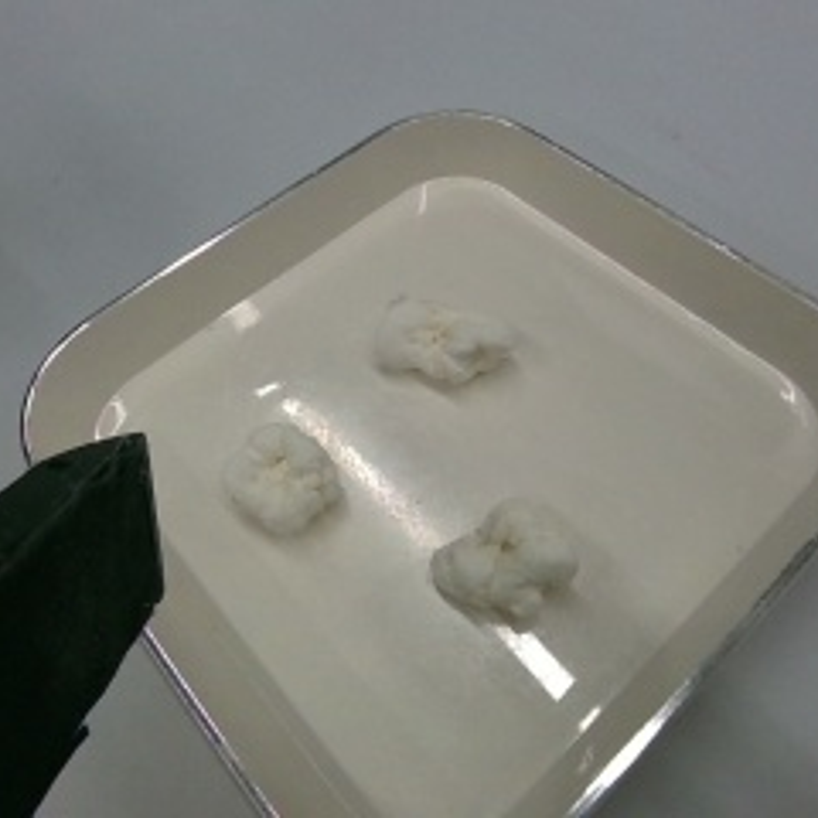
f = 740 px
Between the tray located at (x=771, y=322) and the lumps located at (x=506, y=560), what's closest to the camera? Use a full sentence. In the depth comparison of the tray located at (x=771, y=322) and the lumps located at (x=506, y=560), the closer one is the lumps.
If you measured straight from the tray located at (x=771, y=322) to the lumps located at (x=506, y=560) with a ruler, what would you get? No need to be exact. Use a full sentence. Measured in 3D, the distance from the tray located at (x=771, y=322) to the lumps located at (x=506, y=560) is 0.09 m.
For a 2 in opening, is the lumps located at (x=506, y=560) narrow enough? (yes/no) yes
